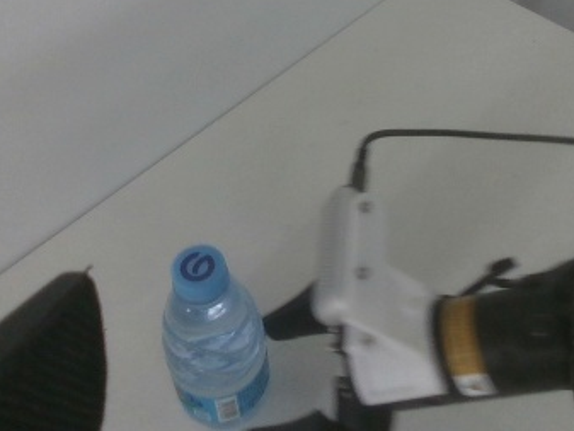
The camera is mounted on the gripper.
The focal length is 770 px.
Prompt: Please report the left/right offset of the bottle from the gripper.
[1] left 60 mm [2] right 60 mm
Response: [1]

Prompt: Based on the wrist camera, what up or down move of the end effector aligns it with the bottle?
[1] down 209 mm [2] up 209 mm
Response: [1]

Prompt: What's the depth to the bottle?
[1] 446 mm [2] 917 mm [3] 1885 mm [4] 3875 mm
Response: [1]

